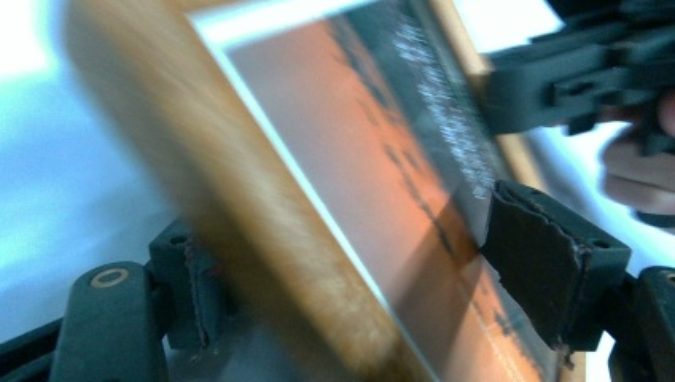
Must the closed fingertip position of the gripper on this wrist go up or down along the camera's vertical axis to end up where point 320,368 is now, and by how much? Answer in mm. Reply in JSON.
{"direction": "down", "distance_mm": 27}

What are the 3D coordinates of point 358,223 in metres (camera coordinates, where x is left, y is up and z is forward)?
(-0.005, -0.007, 0.076)

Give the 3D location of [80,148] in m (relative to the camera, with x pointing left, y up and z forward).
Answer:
(0.070, 0.012, 0.093)

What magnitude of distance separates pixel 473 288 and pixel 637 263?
0.23m

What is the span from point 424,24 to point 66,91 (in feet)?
0.36

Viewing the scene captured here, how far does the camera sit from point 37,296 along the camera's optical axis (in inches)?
3.04

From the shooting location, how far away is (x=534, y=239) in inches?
2.95

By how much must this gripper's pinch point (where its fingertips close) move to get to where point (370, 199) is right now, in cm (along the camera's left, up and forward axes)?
(0.2, 0.6, -3.4)

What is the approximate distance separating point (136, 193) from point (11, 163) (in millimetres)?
28

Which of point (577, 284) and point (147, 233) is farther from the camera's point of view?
point (147, 233)

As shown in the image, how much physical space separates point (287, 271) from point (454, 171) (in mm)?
71

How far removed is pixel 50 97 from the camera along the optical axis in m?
0.10

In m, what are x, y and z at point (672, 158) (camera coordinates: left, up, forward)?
(-0.151, 0.015, 0.155)

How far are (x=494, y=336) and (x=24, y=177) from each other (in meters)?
0.13

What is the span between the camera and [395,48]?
0.326 feet

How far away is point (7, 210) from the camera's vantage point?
80 millimetres

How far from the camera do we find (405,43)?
103 mm

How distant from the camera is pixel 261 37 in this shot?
0.07m

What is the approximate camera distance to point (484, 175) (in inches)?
4.60

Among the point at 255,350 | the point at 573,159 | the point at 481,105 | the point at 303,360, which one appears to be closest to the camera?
the point at 303,360

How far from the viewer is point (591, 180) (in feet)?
0.84

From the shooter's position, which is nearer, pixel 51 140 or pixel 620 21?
pixel 51 140

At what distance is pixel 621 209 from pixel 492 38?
6.54 inches

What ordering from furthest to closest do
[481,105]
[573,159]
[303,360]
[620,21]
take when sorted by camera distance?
[573,159], [620,21], [481,105], [303,360]

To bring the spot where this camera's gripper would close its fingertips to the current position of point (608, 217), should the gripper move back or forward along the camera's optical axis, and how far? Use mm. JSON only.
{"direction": "forward", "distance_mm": 133}

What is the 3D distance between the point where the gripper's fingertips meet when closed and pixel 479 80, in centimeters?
6.6

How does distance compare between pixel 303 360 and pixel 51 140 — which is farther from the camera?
pixel 51 140
